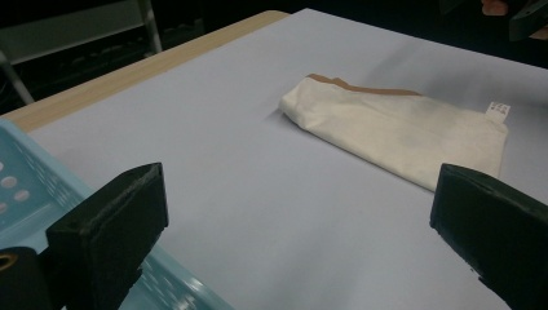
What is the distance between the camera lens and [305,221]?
0.784 feet

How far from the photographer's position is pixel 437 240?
0.230 m

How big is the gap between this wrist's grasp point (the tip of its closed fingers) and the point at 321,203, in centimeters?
14.7

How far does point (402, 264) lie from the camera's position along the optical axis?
0.215 m

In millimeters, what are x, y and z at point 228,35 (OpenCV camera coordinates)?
(-94, -244, 570)

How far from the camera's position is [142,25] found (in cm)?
163.0

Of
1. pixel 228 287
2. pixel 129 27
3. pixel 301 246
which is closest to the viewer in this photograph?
pixel 228 287

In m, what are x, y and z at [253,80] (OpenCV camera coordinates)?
(-0.029, -0.107, 0.404)

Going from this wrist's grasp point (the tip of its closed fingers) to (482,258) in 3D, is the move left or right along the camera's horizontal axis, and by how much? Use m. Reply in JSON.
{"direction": "right", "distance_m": 0.044}

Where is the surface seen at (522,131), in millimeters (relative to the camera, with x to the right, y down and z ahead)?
(308, -30, 344)

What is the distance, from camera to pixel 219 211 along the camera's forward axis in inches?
9.60

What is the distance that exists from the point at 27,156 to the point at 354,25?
1.905 ft

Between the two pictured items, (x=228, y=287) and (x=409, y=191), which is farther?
(x=409, y=191)

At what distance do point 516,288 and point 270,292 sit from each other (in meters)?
0.159

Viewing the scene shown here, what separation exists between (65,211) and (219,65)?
28.9 centimetres

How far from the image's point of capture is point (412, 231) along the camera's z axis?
23.5 centimetres

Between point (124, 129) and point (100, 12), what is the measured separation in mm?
1493

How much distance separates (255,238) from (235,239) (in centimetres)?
1.6

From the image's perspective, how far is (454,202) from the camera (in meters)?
0.079

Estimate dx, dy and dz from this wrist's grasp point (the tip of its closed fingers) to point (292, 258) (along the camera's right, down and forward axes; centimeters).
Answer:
(0.5, 7.2, 10.1)

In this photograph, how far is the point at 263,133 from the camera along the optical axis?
0.320 meters

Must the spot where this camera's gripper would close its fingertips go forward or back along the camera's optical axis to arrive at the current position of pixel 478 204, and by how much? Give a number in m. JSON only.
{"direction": "back", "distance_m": 0.042}

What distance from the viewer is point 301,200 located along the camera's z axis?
254mm

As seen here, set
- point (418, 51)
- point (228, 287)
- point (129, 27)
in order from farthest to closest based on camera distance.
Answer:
point (129, 27) > point (418, 51) > point (228, 287)

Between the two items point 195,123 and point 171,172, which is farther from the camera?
point 195,123

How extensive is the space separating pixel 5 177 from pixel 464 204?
0.917 feet

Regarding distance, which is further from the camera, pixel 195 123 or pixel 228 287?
pixel 195 123
